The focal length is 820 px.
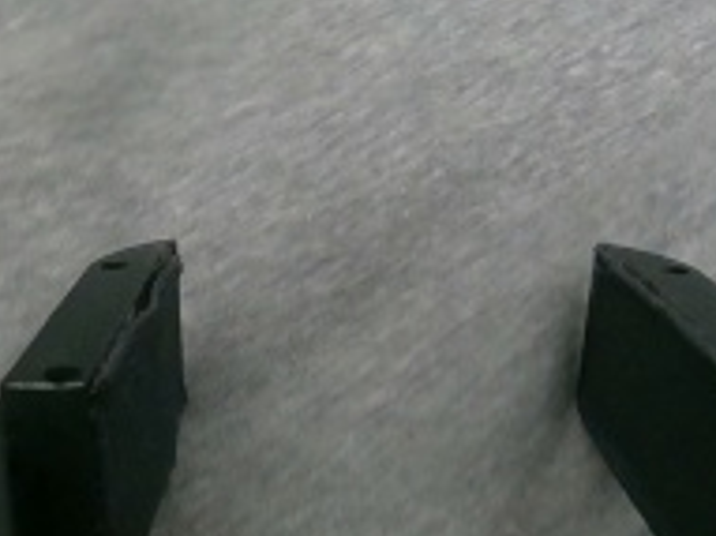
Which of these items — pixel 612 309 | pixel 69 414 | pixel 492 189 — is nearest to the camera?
pixel 69 414

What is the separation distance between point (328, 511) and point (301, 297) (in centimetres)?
2.6

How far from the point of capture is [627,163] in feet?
0.386

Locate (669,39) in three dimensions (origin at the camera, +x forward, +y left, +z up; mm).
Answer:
(134, -50, 37)

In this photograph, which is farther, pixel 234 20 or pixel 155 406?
pixel 234 20

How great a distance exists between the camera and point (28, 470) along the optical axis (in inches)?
2.64

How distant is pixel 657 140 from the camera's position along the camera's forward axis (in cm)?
12.0

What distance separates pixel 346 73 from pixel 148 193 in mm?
37

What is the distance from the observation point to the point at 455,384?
3.84 inches

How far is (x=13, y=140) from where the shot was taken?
0.111 metres

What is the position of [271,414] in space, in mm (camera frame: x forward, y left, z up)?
(95, 10, -17)

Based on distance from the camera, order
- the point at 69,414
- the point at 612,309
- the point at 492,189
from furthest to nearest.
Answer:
1. the point at 492,189
2. the point at 612,309
3. the point at 69,414

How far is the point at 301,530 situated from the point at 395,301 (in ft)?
0.097

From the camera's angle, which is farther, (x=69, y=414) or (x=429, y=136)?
(x=429, y=136)

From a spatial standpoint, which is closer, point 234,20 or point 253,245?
point 253,245

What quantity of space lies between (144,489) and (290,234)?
0.127 feet

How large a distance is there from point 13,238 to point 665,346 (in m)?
0.078

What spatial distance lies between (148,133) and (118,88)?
11 mm

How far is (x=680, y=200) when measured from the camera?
11.5 cm

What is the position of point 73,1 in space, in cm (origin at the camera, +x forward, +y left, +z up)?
(12.9, 4.7, 4.3)

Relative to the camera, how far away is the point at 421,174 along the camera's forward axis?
112mm

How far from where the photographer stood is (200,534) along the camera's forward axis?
0.088 metres

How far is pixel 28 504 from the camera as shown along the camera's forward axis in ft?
0.222
